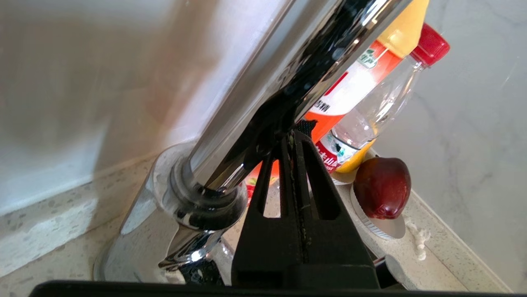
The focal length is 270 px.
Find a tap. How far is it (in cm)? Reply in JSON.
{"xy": [169, 246], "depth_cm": 11.4}
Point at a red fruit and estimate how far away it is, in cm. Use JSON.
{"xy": [383, 182], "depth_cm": 34.8}
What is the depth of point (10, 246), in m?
0.121
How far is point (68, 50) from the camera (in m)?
0.090
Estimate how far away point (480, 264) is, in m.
0.394
